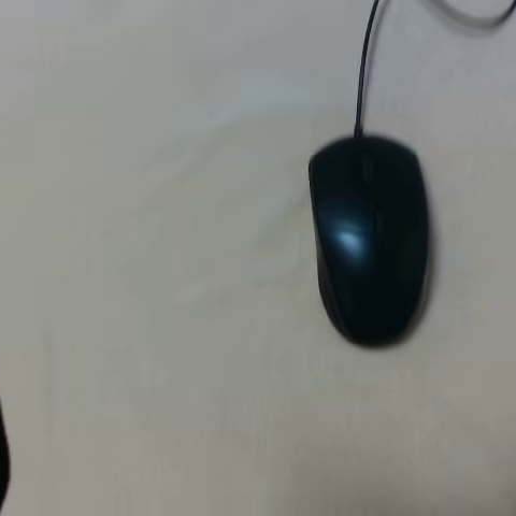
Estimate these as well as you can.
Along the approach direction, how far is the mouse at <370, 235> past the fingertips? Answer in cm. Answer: 20.0
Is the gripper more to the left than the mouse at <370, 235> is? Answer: Yep
